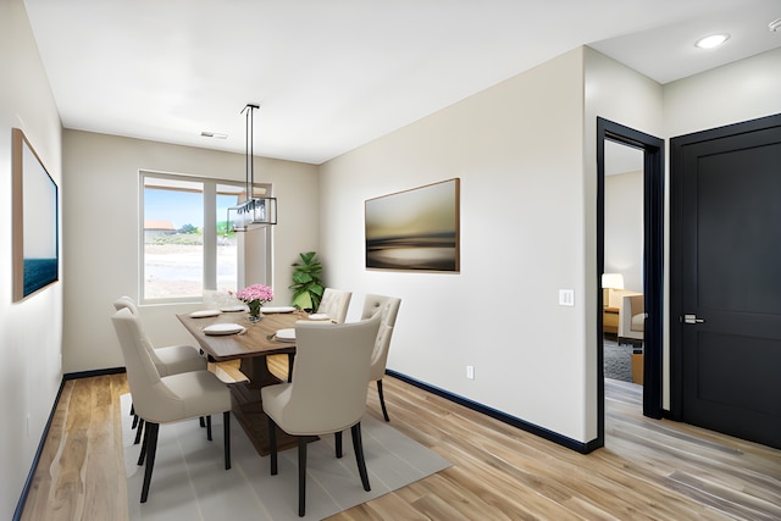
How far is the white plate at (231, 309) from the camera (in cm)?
414.5
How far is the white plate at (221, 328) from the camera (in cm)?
296.9
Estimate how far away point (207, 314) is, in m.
3.727
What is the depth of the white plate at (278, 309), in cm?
408.6
